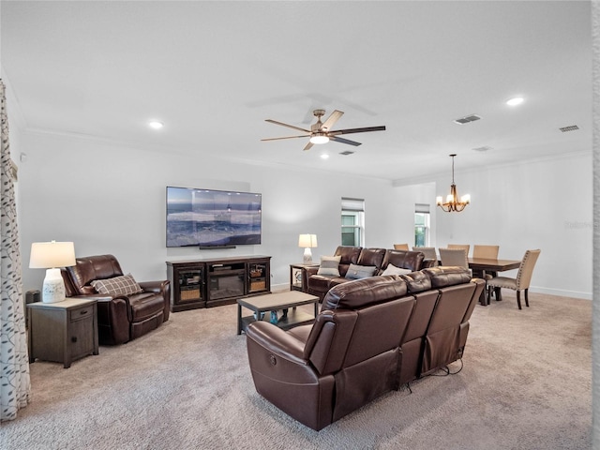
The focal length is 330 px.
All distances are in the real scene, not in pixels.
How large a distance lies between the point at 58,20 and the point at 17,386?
257cm

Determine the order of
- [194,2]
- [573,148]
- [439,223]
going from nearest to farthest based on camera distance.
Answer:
1. [194,2]
2. [573,148]
3. [439,223]

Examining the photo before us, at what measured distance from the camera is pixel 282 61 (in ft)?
9.08

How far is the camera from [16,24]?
90.4 inches

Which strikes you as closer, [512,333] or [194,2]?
[194,2]

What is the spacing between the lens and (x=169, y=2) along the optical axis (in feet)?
6.79

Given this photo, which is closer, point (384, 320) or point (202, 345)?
point (384, 320)

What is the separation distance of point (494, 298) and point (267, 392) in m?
5.14

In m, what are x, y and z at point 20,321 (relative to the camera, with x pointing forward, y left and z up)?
(2.46, 2.08, -0.71)

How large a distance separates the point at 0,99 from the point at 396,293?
10.0 ft

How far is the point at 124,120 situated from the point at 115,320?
2438 millimetres

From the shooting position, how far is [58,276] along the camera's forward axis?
11.2 ft

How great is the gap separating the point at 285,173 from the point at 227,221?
5.70ft

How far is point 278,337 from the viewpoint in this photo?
2.34 meters

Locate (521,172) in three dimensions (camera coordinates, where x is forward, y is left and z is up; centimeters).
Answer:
(677, -452, 106)

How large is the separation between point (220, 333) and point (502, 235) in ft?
20.2

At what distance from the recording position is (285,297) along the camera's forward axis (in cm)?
420

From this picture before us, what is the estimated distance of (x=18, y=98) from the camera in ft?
11.6

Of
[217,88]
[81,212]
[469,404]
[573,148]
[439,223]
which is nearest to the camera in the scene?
[469,404]

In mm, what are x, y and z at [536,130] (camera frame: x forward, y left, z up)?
(4688, -3341, 1330)

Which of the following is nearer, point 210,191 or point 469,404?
point 469,404

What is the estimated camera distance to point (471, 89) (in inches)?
130

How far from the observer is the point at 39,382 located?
2.85m
